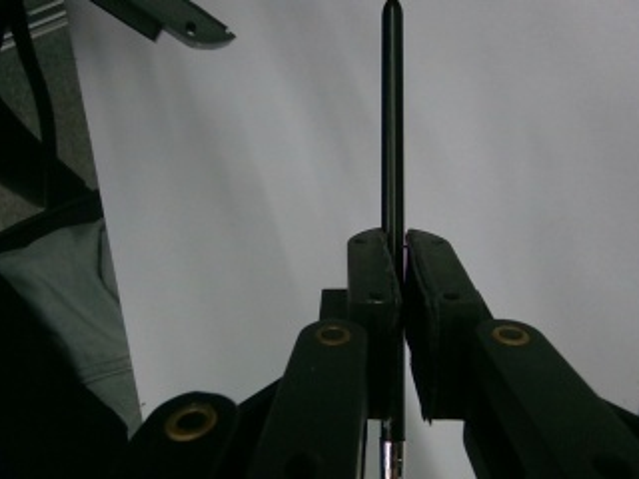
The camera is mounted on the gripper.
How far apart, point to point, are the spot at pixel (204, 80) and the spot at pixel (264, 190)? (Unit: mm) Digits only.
77
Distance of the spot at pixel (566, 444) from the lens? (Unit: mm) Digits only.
46
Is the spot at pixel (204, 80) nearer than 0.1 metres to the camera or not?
No.
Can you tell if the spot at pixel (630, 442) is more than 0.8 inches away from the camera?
Yes.
